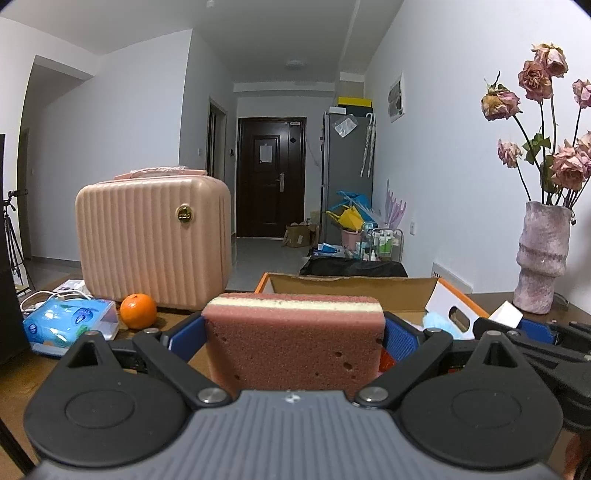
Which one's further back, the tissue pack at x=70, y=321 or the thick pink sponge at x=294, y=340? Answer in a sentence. My answer is the tissue pack.
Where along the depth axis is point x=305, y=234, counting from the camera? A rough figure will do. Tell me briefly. Around 4.2 metres.
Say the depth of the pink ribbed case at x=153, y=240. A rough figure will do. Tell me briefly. About 0.4 metres.
